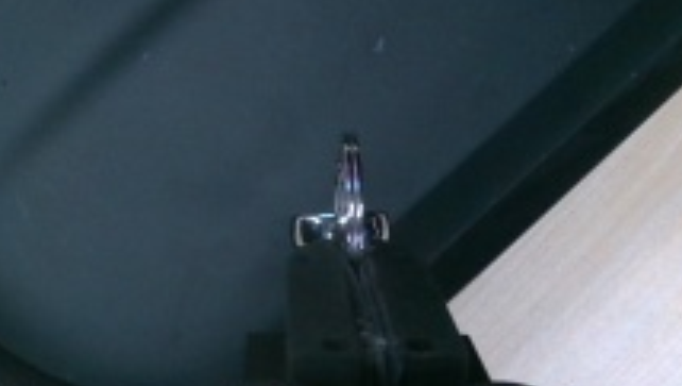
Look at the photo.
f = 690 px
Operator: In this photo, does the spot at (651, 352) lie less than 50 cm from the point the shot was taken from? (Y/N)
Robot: Y.
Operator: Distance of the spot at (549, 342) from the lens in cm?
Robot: The camera is 20.9 cm from the spot at (549, 342).
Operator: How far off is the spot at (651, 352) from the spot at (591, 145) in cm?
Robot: Roughly 6.7 cm.
